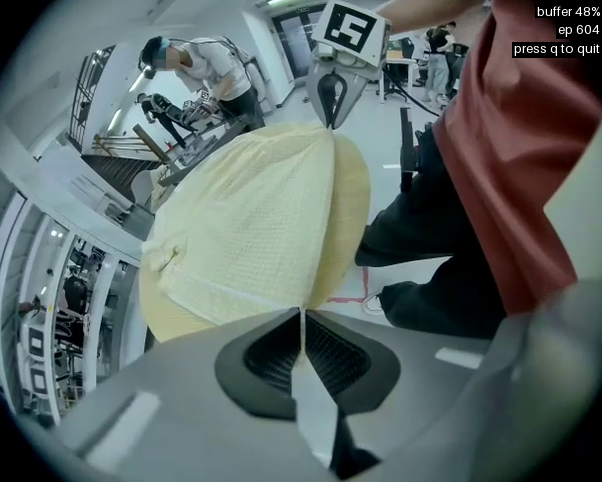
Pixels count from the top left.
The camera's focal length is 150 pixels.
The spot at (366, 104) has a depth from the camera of 6.4 feet.
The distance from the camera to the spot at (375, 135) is 4.9 feet.
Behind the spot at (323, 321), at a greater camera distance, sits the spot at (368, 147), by 4.3 feet.
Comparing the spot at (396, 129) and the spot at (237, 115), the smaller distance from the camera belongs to the spot at (237, 115).
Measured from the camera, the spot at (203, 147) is 2.4 feet away.
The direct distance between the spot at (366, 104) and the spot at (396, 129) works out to 3.7 feet.
